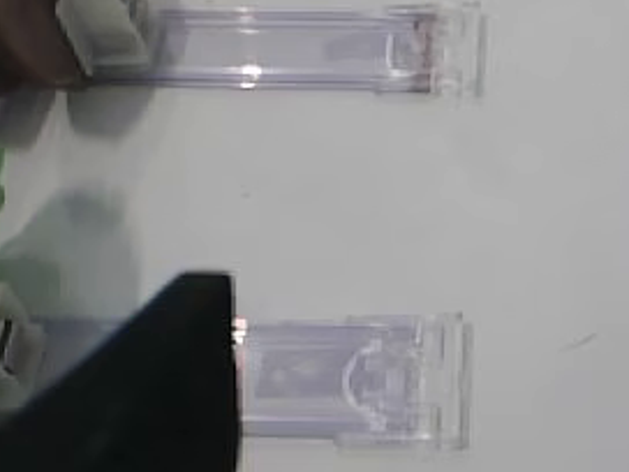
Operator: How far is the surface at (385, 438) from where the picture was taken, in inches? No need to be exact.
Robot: Around 12 in.
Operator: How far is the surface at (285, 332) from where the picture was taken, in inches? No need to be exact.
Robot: Around 13 in.
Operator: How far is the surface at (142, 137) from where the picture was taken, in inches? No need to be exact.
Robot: Around 15 in.
